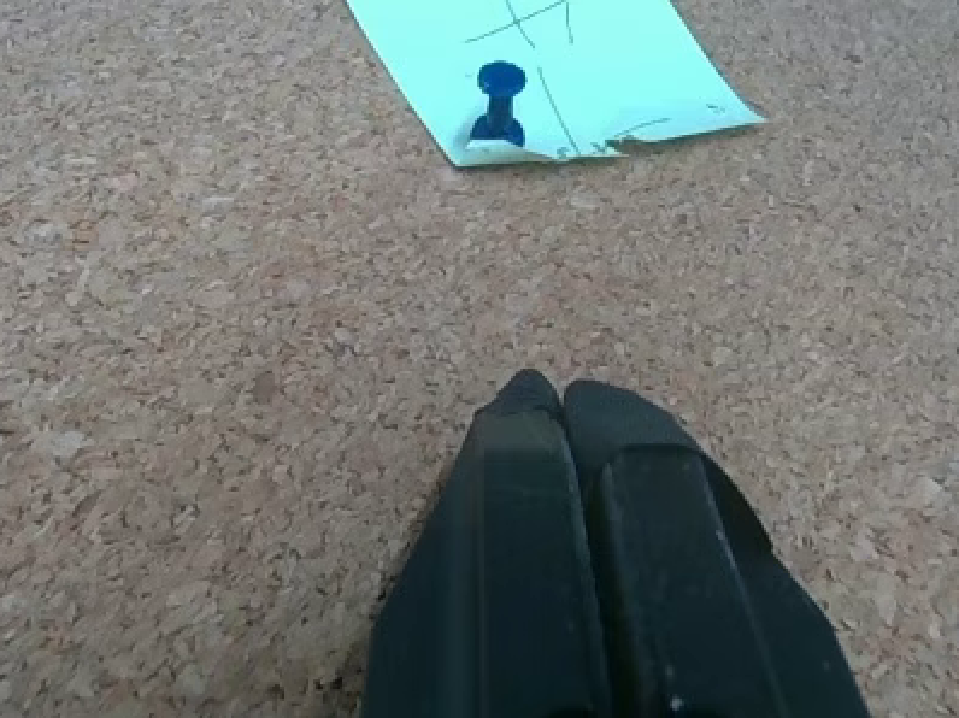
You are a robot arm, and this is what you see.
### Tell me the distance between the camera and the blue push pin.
From the viewpoint of this photo, the blue push pin is 5.0 inches away.

